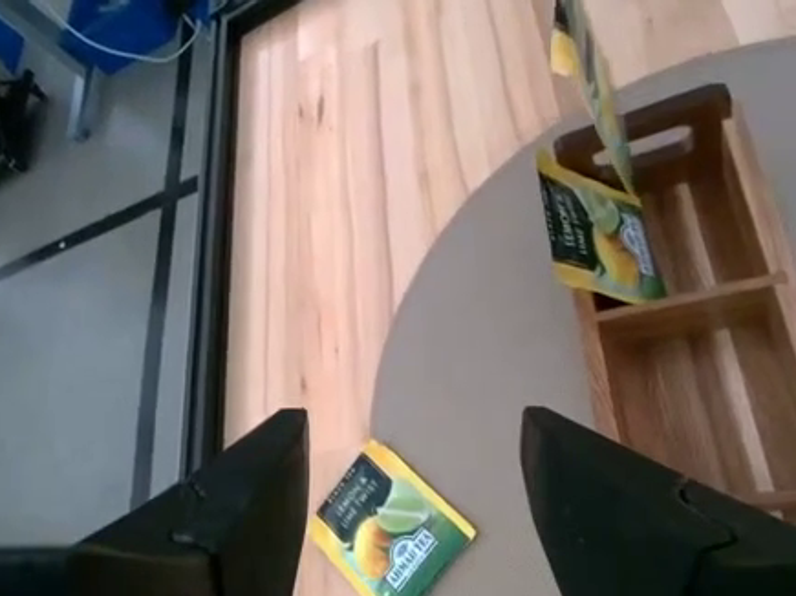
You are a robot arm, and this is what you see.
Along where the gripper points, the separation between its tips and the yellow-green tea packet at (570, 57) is 2.8 inches.
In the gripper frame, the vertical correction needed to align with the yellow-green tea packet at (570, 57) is 2.8 inches up.
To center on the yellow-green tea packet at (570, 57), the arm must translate right.
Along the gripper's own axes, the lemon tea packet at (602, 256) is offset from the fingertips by 3.5 inches to the right, 0.0 inches up and 5.9 inches forward.
